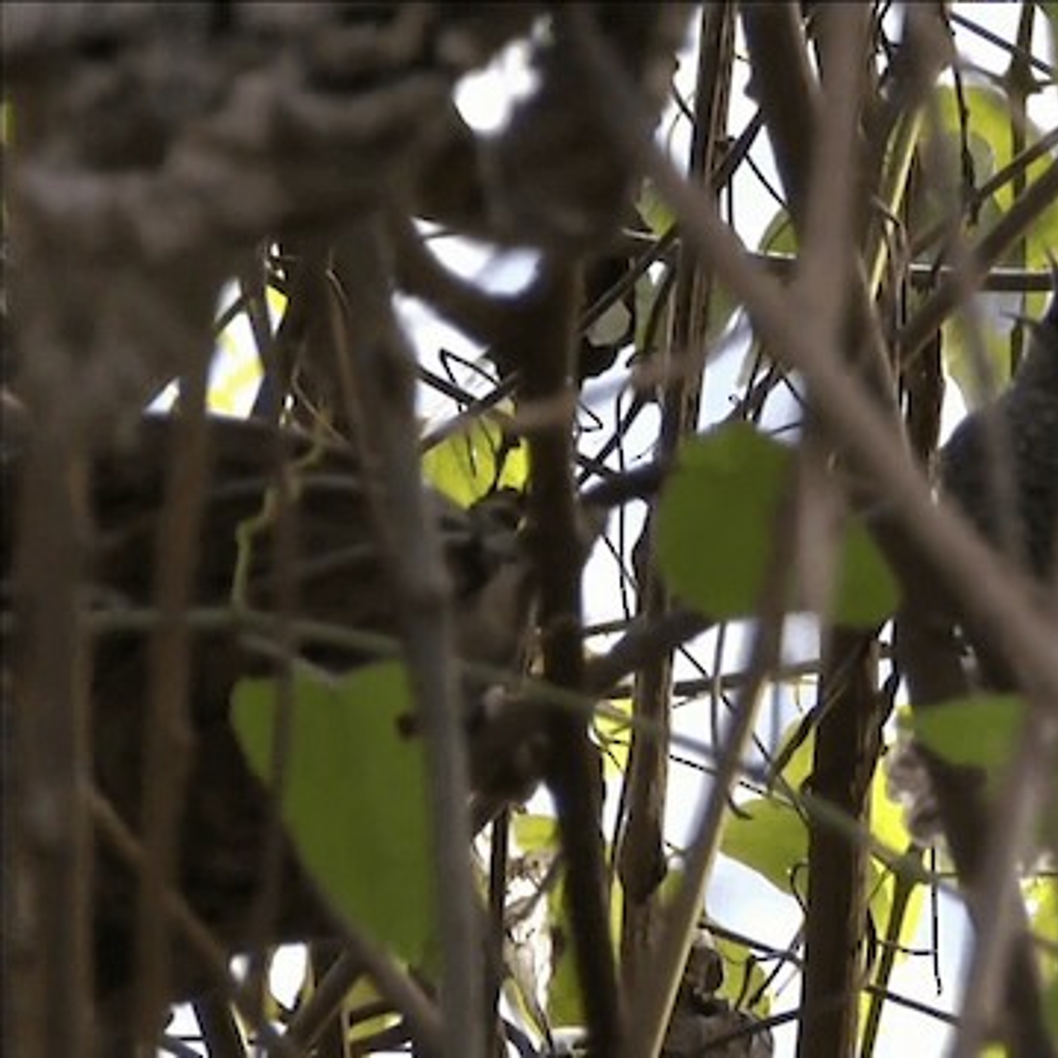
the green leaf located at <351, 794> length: 75mm.
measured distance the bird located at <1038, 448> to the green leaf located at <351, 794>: 321mm.
